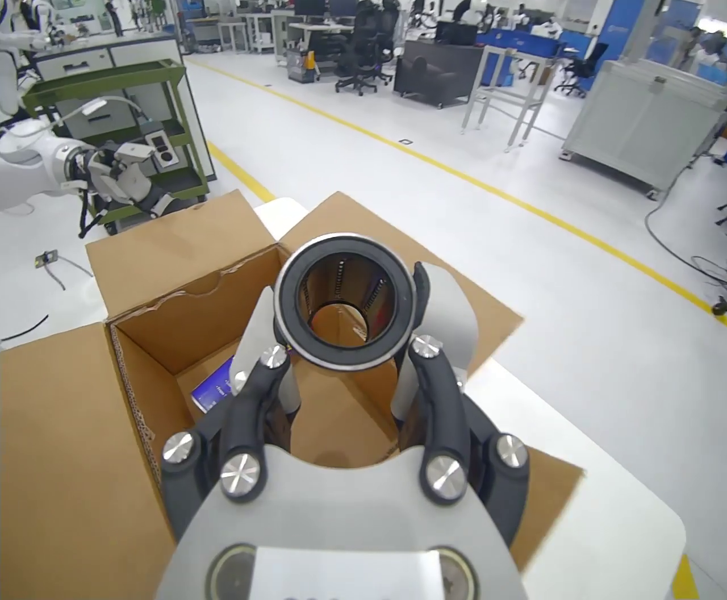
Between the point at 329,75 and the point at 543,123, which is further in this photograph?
the point at 329,75

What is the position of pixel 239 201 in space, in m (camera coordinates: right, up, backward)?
(-0.177, 0.138, -0.418)

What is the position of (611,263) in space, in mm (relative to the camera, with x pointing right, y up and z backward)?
(1623, 168, -1578)

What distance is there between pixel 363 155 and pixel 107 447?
99.58 inches

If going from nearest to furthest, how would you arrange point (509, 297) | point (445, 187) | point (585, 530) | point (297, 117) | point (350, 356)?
point (350, 356), point (585, 530), point (509, 297), point (445, 187), point (297, 117)

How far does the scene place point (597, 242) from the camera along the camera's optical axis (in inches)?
67.17

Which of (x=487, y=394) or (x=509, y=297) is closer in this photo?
(x=487, y=394)

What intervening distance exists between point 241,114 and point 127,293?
3281 millimetres

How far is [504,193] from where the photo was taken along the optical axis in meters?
2.061

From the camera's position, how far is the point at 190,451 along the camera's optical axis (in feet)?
0.218

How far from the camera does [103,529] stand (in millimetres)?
176

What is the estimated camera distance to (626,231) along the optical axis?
5.935 feet

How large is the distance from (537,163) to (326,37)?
10.733 ft

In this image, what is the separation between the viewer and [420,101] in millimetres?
3491

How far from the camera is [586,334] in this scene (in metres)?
1.239

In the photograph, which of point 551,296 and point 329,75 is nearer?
point 551,296

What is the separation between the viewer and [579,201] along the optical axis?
80.16 inches

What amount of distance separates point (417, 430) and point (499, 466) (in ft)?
0.071

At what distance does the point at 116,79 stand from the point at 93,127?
0.347 meters

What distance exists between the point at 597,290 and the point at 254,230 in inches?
72.69

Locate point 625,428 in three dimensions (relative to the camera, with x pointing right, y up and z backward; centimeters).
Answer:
(108.0, -54.5, -96.0)

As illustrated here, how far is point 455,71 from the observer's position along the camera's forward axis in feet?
10.175

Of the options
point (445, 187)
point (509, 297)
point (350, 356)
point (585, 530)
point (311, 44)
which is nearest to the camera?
point (350, 356)
